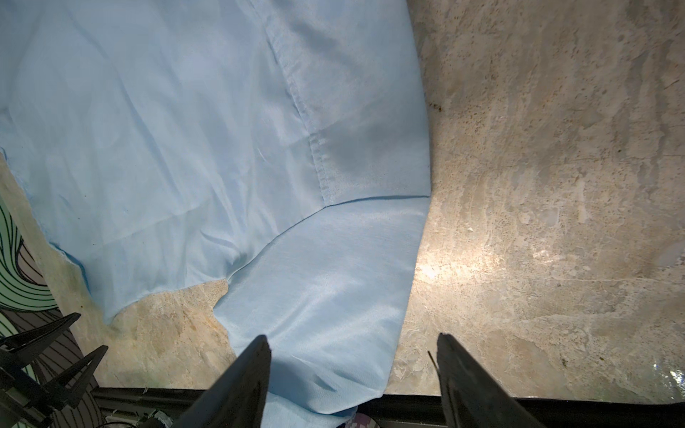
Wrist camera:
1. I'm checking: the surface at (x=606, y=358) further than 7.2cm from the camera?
yes
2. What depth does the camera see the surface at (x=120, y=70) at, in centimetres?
around 25.4cm
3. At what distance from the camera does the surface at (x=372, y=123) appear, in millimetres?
around 178mm
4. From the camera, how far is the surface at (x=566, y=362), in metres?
around 0.169m
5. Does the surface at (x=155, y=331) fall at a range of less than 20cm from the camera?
no
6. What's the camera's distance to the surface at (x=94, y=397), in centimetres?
around 54.4cm
